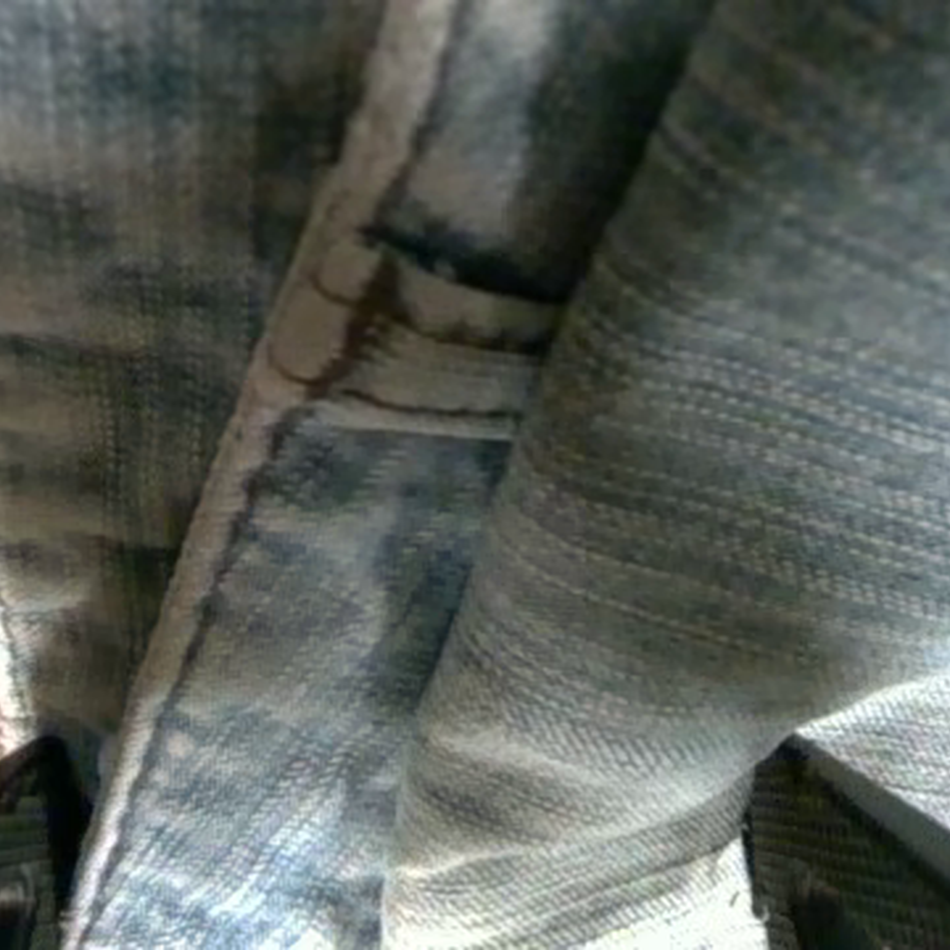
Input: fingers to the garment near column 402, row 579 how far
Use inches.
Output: 1.5
